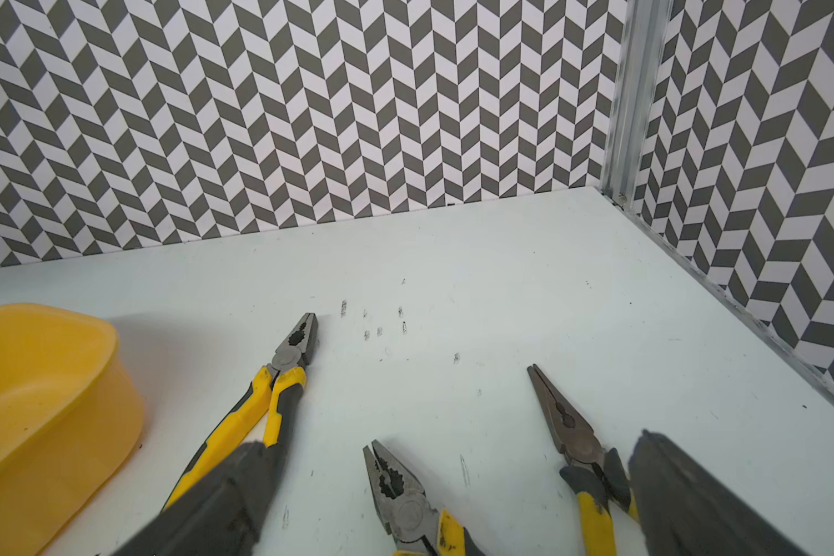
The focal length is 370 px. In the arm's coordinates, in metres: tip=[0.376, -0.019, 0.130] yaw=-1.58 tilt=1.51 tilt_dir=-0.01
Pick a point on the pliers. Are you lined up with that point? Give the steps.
Pliers: pixel (593, 474)
Going straight down, the gripper lands: below the picture
Error right in the picture ≈ 0.079 m
Error up in the picture ≈ 0.054 m
Picture right, in the arm's axes = (cos(yaw), sin(yaw)) = (cos(-1.58), sin(-1.58)) = (-0.009, -1.000)
Picture up, in the arm's axes = (-sin(yaw), cos(yaw)) = (1.000, -0.009)
Move = error right * picture right + error up * picture up = 0.079 * (-0.009, -1.000) + 0.054 * (1.000, -0.009) = (0.053, -0.079) m
Target = tip + move = (0.376, -0.019) + (0.053, -0.079) = (0.429, -0.098) m
Distance to move = sqrt(0.053^2 + (-0.079)^2) = 0.095 m
Lined up (within 0.02 m)? 0.095 >= 0.02, so no
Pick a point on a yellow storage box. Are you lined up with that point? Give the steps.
Yellow storage box: pixel (4, 404)
Going straight down, the gripper lands: below the picture
Error right in the picture ≈ -0.324 m
Error up in the picture ≈ 0.122 m
Picture right, in the arm's axes = (cos(yaw), sin(yaw)) = (cos(-1.58), sin(-1.58)) = (-0.009, -1.000)
Picture up, in the arm's axes = (-sin(yaw), cos(yaw)) = (1.000, -0.009)
Move = error right * picture right + error up * picture up = -0.324 * (-0.009, -1.000) + 0.122 * (1.000, -0.009) = (0.125, 0.323) m
Target = tip + move = (0.376, -0.019) + (0.125, 0.323) = (0.501, 0.304) m
Distance to move = sqrt(0.125^2 + 0.323^2) = 0.346 m
Lined up (within 0.02 m)? 0.346 >= 0.02, so no
